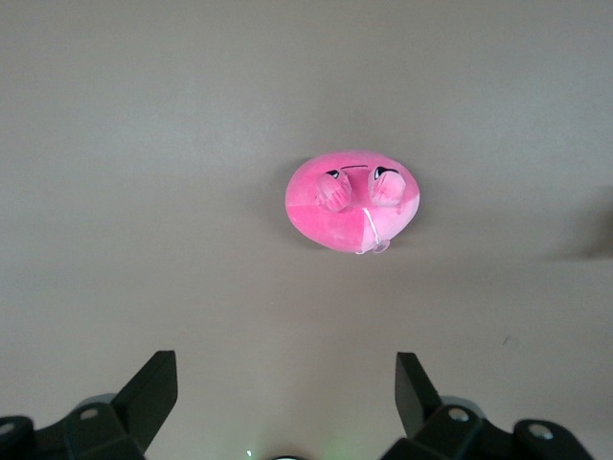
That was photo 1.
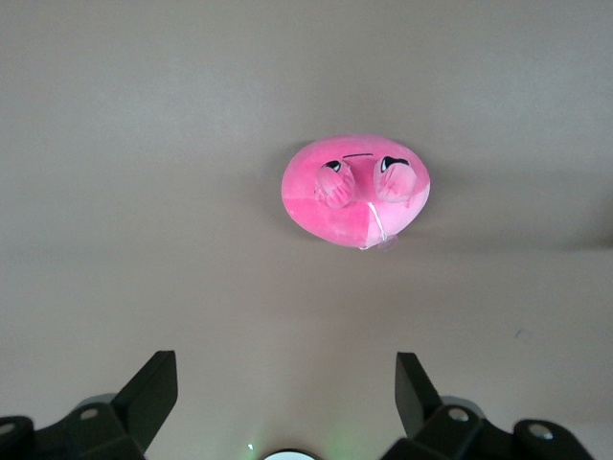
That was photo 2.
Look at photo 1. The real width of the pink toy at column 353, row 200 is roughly 18.5 cm.
